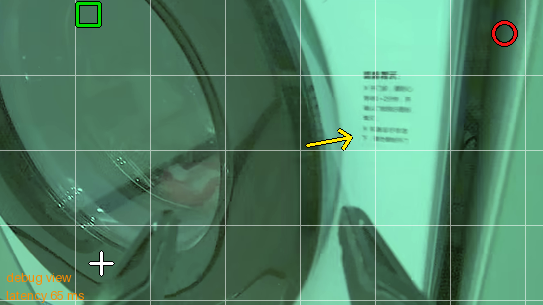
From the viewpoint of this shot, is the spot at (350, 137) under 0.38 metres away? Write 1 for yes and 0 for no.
1
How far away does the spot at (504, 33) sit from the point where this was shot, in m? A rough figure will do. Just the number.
0.22
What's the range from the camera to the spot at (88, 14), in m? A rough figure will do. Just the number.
0.36
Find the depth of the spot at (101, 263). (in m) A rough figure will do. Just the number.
0.46
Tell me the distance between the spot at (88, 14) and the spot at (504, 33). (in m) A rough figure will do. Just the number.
0.33
